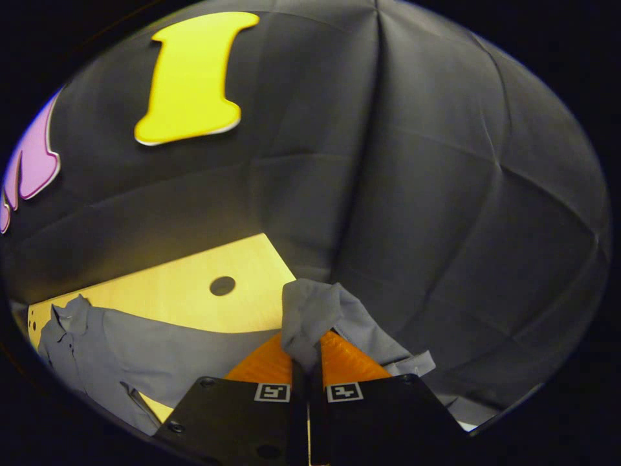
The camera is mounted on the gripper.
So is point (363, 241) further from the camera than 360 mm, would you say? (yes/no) yes
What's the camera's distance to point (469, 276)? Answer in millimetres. Maybe 364 mm.
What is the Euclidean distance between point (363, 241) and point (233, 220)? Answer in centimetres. I get 33.7 cm.
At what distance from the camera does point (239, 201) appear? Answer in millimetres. Approximately 429 mm.
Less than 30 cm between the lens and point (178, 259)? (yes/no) no
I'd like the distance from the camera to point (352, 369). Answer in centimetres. It's about 8.1 cm away.
